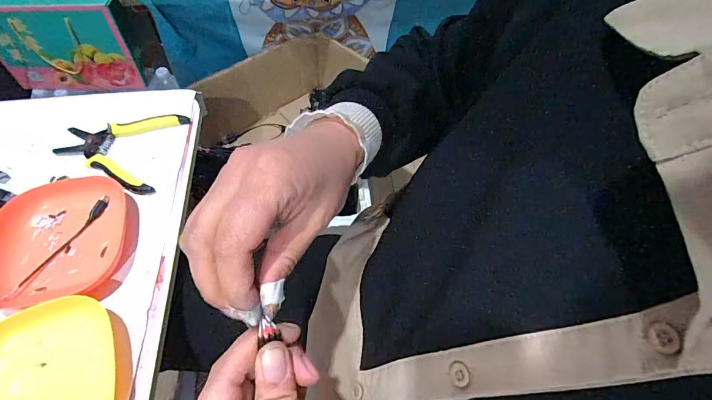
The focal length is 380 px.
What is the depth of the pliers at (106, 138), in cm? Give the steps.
Edge pixels: (52, 151), (190, 120)
Actual size parallel to the image plane ~ 18.3 cm
Apparent size = sqrt((190 - 52)**2 + (151 - 120)**2) = 141 px
Distance from the camera = focal length * actual size / apparent size = 380 * 18.3 / 141 = 49.3 cm
